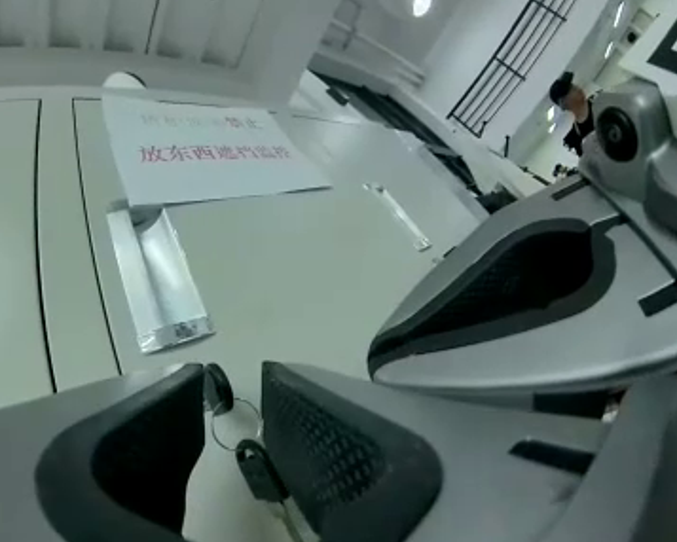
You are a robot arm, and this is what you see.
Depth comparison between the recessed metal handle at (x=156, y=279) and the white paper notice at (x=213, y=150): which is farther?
white paper notice
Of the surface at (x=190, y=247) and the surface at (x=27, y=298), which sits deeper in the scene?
surface at (x=190, y=247)
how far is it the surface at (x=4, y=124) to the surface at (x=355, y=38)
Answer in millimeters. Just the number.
5108
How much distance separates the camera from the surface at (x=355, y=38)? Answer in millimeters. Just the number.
3777
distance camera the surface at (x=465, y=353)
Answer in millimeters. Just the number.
91
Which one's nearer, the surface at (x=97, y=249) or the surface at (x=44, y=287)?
surface at (x=44, y=287)
